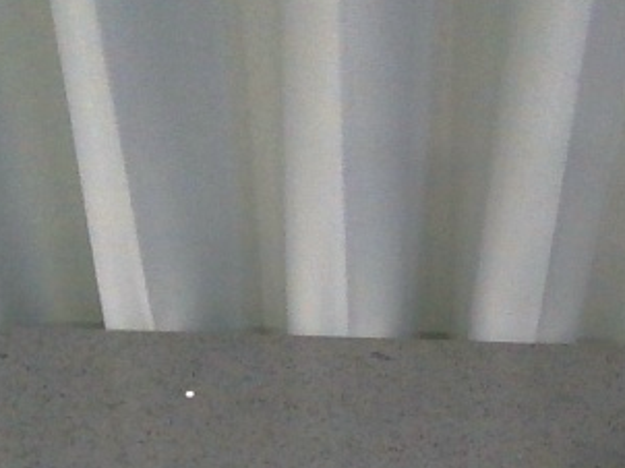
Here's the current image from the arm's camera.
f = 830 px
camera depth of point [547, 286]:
61.0 centimeters
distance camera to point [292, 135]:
58.2 centimeters
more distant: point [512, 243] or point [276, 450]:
point [512, 243]
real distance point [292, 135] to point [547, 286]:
21.8 centimeters
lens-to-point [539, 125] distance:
55.3 centimeters
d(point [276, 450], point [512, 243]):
22.9 centimeters
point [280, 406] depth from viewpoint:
56.1 centimeters
